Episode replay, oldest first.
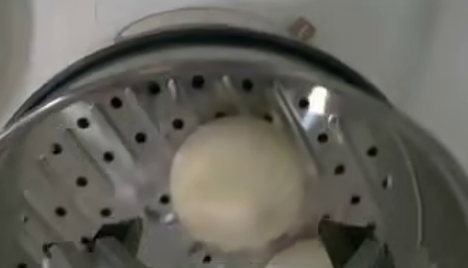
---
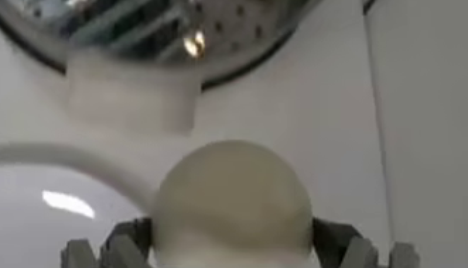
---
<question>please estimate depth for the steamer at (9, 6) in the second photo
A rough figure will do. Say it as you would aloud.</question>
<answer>two hundred seventy-three millimetres</answer>
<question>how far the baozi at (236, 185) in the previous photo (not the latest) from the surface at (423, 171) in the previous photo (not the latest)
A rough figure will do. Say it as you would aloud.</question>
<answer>one hundred twenty millimetres</answer>
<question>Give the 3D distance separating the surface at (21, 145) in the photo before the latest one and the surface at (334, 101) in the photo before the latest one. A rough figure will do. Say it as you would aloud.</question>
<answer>one hundred eighty-four millimetres</answer>
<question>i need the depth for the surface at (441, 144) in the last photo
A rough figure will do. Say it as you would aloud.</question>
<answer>four hundred sixty-five millimetres</answer>
